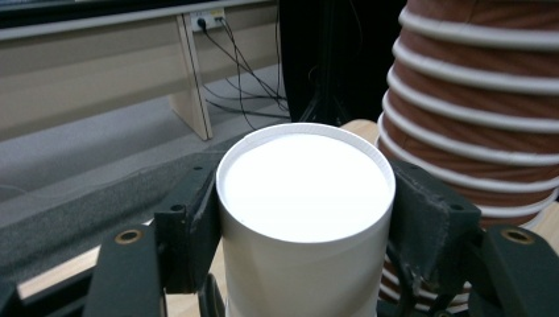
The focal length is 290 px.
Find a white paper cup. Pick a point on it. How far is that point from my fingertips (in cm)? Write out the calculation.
Where the fingertips would meet: at (305, 175), depth ~ 11.2 cm
White paper cup: at (305, 177), depth ~ 9.0 cm
Ahead = object depth - fingertip depth = 9.0 - 11.2 = -2.2 cm
Right of the fingertips ~ -0.2 cm
Down from the fingertips ~ -0.1 cm
Straight-line distance = sqrt(ahead**2 + right**2 + down**2) = sqrt((-2.2)**2 + (-0.2)**2 + (-0.1)**2) = 2.2 cm
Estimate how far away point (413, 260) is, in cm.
8.1
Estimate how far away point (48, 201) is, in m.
1.312
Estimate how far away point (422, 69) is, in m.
0.115
